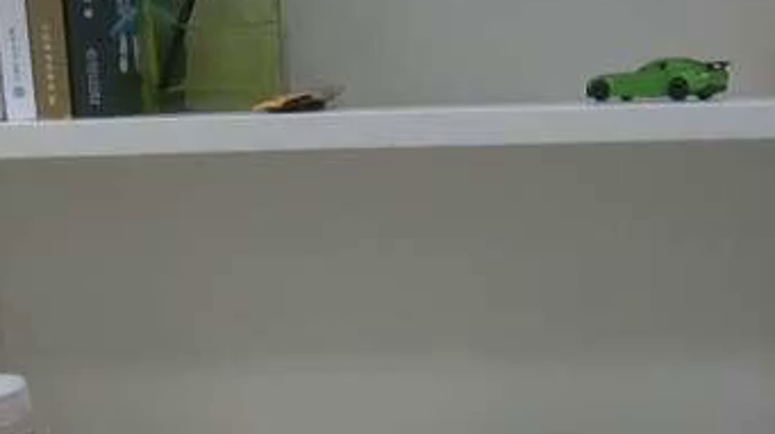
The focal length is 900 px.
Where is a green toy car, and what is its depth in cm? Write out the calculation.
Position in the image: (657, 82)
Endpoints: (592, 80), (728, 80)
Span in pixels = 728 - 592 = 136 px
Physical span ≈ 7.7 cm
Depth = focal length · physical span / span in pixels = 900 · 7.7 / 136 = 51.0 cm
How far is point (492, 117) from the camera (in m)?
0.450
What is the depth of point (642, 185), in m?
0.695
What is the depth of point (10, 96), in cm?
51.1
